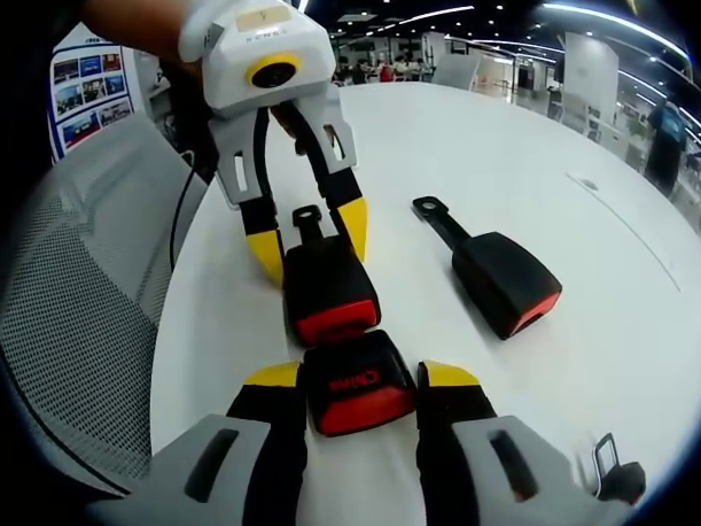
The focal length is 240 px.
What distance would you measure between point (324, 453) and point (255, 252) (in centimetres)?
13.1

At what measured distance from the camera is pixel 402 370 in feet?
0.34

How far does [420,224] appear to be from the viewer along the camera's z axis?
212 millimetres

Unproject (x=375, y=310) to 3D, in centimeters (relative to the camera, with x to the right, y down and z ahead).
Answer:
(1.4, 2.6, 12.8)

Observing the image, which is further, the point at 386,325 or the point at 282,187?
the point at 282,187

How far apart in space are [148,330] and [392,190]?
1.028ft

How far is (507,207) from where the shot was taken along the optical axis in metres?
0.22

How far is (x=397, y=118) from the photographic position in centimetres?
49.5

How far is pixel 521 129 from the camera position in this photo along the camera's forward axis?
0.45 m

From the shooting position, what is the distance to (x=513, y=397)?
0.322ft

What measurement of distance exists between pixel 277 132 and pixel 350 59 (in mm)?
5485

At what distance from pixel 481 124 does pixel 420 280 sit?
518 mm

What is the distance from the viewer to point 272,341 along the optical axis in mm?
145

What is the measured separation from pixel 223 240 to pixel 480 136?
1.605 ft

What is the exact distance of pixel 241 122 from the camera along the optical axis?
118 mm

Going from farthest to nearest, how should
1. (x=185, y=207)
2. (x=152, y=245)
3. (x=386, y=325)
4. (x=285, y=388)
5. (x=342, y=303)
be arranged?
(x=185, y=207), (x=152, y=245), (x=386, y=325), (x=342, y=303), (x=285, y=388)

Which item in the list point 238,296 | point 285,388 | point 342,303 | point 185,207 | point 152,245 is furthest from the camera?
point 185,207

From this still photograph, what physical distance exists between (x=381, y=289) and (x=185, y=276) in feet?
0.61

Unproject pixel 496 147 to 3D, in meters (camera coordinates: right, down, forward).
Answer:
(0.268, -0.211, 0.352)

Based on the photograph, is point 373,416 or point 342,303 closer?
point 373,416

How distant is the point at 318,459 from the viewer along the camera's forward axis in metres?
0.09

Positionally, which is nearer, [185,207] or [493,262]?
[493,262]

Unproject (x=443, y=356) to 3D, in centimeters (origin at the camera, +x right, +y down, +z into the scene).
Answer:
(5.4, 5.4, 12.6)
